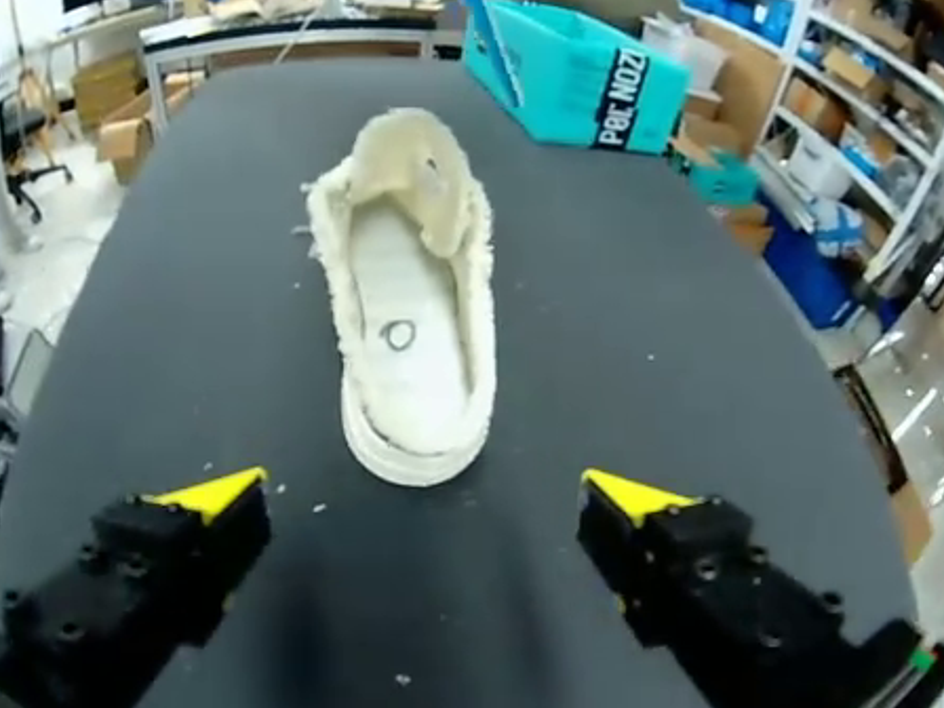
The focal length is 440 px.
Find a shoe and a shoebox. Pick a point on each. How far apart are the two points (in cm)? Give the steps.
Shoe: at (411, 308), depth ≈ 27.1 cm
Shoebox: at (601, 66), depth ≈ 44.3 cm
Gap across the image ≈ 37.0 cm
Depth gap = 44.3 − 27.1 = 17.2 cm
Straight-line distance = √(gap across the image² + depth gap²) = √(37.0² + 17.2²) = 40.8 cm
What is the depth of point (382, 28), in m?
1.209
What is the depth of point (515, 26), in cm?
50.8
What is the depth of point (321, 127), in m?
0.496
